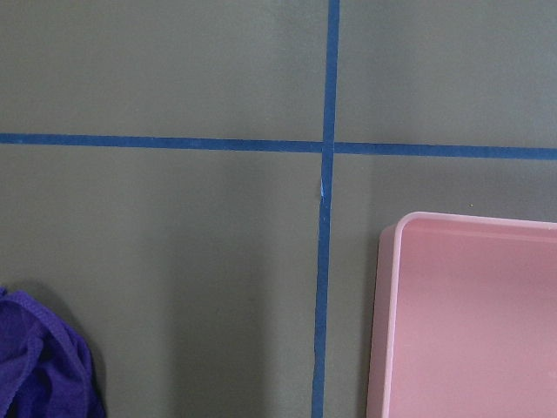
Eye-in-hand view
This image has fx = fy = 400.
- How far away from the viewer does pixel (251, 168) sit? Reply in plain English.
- The distance between the lens and pixel (251, 168) is 36.5 centimetres.
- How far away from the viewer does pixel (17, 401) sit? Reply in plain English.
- The distance between the lens and pixel (17, 401) is 33.5 centimetres.
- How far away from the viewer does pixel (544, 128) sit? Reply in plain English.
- The distance between the lens and pixel (544, 128) is 34.9 centimetres.
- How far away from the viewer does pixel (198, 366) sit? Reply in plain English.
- The distance between the lens and pixel (198, 366) is 36.3 centimetres.
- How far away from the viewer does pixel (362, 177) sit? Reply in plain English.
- The distance between the lens and pixel (362, 177) is 35.8 centimetres.
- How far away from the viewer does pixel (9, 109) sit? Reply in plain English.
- The distance between the lens and pixel (9, 109) is 38.3 centimetres.
